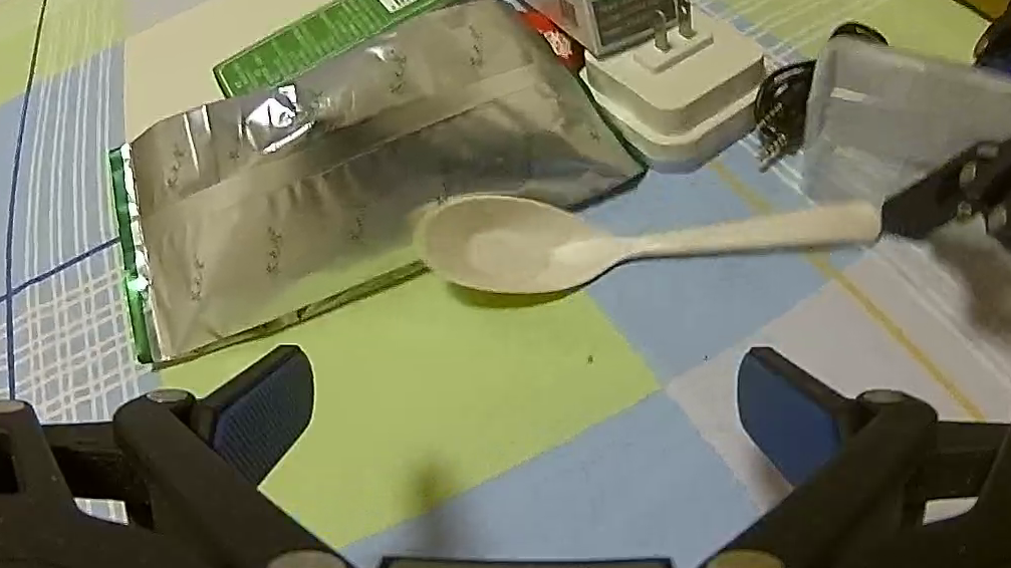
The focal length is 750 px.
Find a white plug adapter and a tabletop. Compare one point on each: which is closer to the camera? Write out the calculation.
White plug adapter: at (683, 88), depth ~ 26.5 cm
Tabletop: at (441, 419), depth ~ 21.6 cm
Compare the depths: 21.6 < 26.5
Closer to the camera: tabletop
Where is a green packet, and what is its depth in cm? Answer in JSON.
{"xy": [380, 7], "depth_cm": 28.2}
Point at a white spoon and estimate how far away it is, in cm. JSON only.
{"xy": [541, 244], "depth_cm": 25.4}
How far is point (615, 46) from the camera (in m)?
0.28
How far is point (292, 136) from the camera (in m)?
0.23
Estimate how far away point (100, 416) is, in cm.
22.8
